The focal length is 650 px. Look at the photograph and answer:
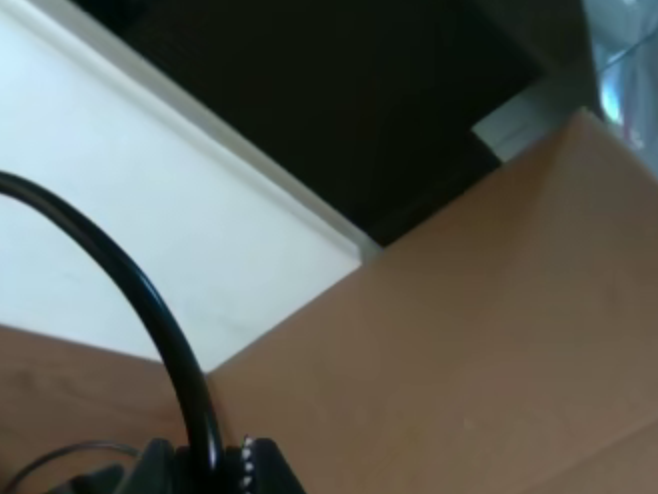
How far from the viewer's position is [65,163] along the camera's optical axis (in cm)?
62.1

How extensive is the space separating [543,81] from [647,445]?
0.521 meters

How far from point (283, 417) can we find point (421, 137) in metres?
0.517

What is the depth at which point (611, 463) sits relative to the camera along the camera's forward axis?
908 millimetres

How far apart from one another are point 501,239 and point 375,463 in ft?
1.288

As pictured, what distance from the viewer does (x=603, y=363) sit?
939 millimetres

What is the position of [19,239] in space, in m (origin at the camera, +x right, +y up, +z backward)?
(-0.341, 0.009, -0.672)

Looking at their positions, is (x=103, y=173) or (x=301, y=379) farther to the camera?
(x=301, y=379)

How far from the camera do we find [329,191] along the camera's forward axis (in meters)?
1.086

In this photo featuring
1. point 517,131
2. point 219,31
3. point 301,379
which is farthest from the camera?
point 219,31

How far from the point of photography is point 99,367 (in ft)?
2.988

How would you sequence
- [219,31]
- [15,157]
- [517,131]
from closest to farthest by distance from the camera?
[15,157] → [517,131] → [219,31]

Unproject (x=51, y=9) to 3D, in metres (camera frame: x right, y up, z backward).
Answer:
(-0.230, 0.199, -0.508)

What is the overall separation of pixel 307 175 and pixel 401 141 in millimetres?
163

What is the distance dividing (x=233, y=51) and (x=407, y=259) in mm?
526

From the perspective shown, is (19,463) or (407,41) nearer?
(19,463)

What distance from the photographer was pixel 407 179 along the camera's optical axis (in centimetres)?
106.0

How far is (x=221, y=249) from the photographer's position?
2.902 ft

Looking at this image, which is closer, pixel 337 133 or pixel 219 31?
pixel 337 133

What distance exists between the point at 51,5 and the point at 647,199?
811 millimetres

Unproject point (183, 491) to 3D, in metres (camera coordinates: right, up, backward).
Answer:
(-0.019, -0.032, -0.083)

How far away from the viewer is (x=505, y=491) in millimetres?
952

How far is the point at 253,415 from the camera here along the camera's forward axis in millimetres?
1146
